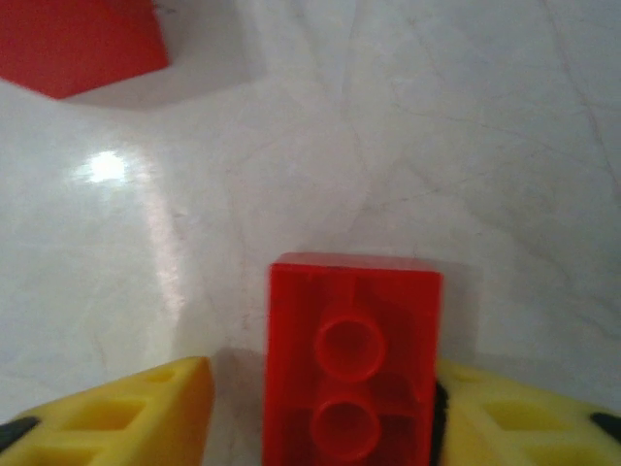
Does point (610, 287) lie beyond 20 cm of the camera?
no
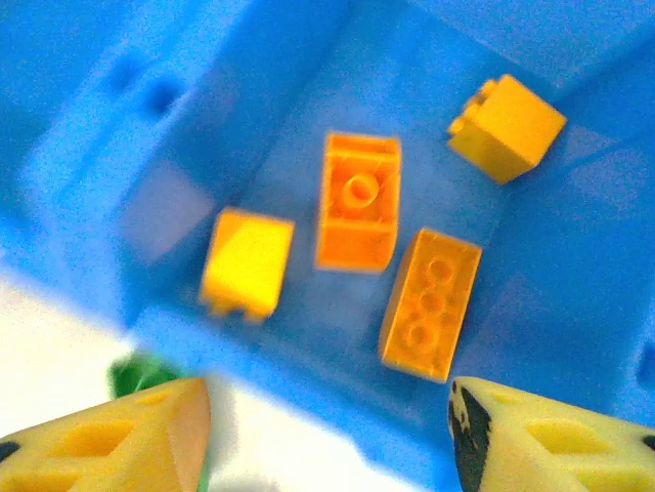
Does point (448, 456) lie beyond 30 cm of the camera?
no
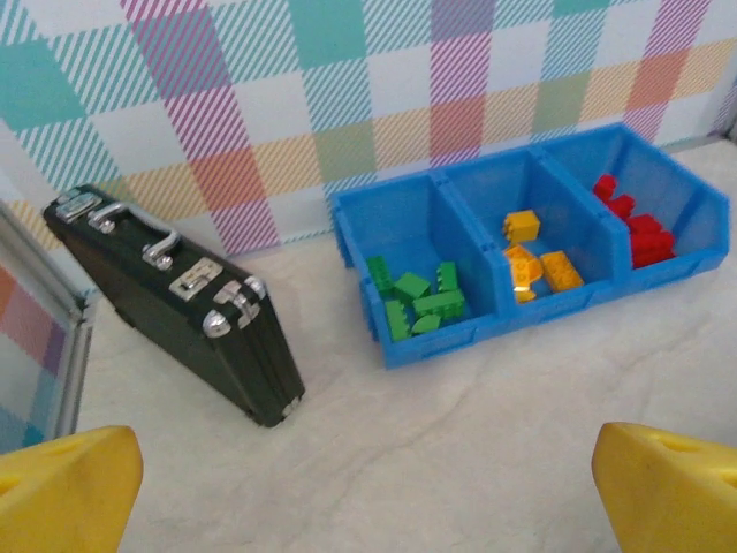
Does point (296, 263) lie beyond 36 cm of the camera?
yes
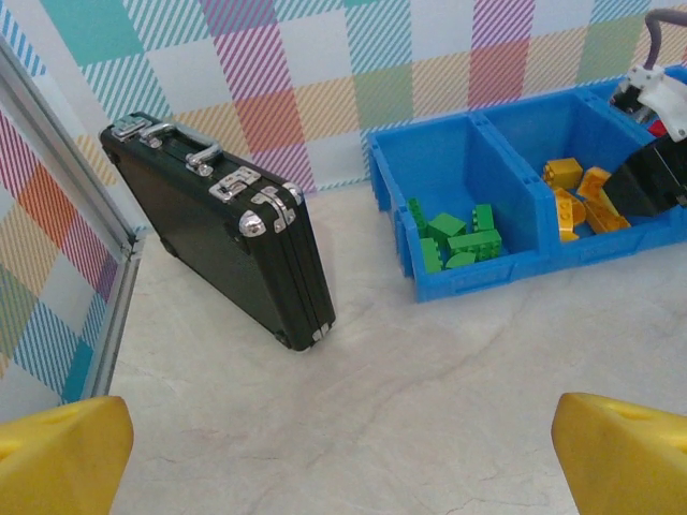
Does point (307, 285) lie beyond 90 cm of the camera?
no
